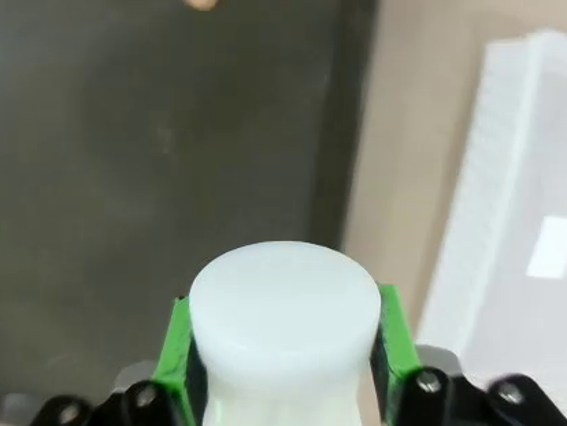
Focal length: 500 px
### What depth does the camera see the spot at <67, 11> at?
26.2 cm

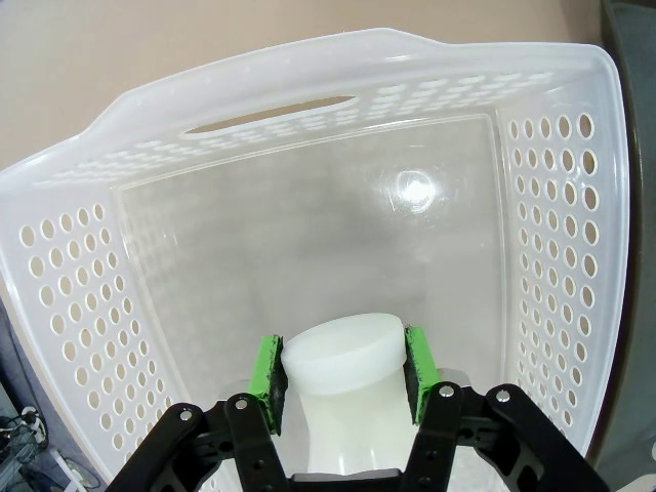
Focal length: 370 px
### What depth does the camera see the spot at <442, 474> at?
8.3 cm

